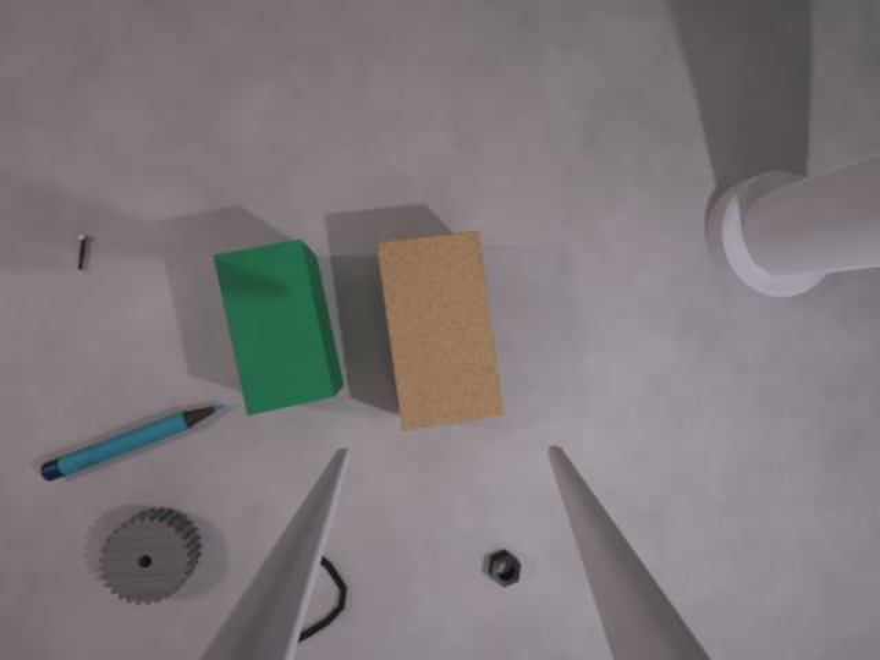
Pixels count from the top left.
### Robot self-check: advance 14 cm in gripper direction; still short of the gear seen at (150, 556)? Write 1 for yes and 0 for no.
0

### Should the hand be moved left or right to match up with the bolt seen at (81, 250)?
left

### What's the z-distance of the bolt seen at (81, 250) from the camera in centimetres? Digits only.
30.4

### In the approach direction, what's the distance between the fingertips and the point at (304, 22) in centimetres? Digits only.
23.3

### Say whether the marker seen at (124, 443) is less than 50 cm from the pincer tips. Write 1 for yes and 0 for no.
1

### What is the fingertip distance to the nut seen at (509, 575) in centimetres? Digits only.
22.5

